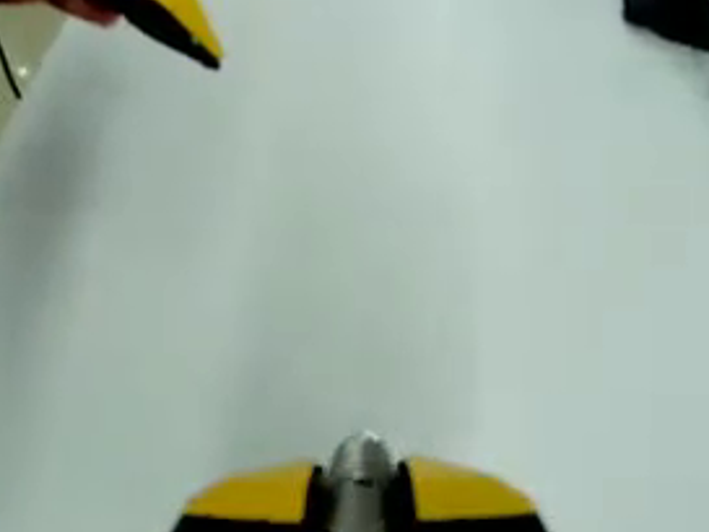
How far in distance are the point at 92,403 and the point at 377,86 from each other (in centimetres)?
20.4

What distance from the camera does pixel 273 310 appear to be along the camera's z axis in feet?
0.723

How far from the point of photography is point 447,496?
89 millimetres

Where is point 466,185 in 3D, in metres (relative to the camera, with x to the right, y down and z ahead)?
(0.050, -0.036, 0.241)

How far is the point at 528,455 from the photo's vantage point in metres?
0.189

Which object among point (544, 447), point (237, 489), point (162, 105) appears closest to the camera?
point (237, 489)

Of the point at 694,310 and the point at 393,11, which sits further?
the point at 393,11

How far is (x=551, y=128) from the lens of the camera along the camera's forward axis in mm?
252

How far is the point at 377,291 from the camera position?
0.727 feet

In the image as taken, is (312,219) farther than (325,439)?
Yes

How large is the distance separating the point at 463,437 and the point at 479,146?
13.4 cm

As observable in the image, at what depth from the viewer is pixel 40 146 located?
0.269 metres

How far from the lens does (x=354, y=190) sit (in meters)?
0.243

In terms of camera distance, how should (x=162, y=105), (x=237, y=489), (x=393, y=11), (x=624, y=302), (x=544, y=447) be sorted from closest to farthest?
(x=237, y=489) → (x=544, y=447) → (x=624, y=302) → (x=162, y=105) → (x=393, y=11)

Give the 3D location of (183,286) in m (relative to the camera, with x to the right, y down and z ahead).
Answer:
(-0.074, 0.010, 0.227)

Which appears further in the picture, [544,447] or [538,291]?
[538,291]

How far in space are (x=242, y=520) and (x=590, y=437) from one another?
6.09 inches

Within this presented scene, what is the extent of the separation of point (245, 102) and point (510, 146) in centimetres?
13.6

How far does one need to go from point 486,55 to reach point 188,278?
0.636 feet

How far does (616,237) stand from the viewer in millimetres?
225

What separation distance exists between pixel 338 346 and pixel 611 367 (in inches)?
4.33

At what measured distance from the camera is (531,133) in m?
0.252

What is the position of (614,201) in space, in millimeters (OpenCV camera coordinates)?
(121, -28, 233)
